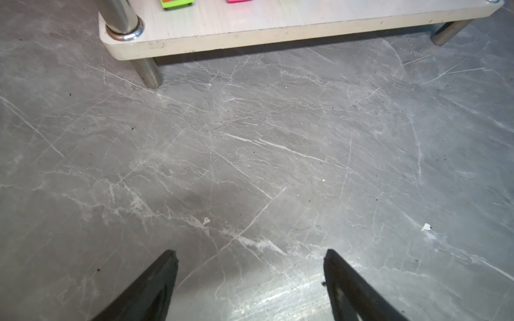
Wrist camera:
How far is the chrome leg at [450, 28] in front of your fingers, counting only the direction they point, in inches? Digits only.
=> 10.9
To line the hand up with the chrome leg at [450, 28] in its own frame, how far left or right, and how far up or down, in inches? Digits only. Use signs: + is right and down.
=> [12.4, -5.1]
